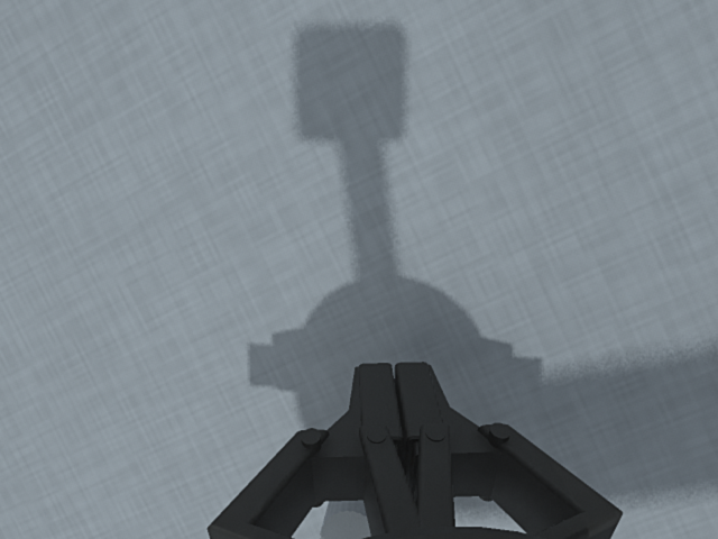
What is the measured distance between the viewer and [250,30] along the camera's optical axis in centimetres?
14.1

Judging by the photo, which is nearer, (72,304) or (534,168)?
(534,168)

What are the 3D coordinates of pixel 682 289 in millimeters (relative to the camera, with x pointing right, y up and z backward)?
(104, -6, -133)

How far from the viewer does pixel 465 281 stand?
140mm

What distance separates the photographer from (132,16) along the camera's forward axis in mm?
145

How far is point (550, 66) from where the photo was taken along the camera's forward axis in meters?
0.13

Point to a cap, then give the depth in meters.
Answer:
(344,521), 0.128 meters

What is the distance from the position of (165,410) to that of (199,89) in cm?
11.8

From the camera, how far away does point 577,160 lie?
0.13 meters

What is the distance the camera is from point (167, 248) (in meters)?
0.15

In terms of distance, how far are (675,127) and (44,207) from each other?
0.22 metres

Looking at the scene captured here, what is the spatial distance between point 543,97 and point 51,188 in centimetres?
17.6

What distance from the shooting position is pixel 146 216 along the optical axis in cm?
15.1

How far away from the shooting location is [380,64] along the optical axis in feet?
0.45

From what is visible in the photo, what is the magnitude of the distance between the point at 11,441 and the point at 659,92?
265 mm

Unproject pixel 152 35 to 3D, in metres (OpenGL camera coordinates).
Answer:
(-0.072, 0.082, -0.144)
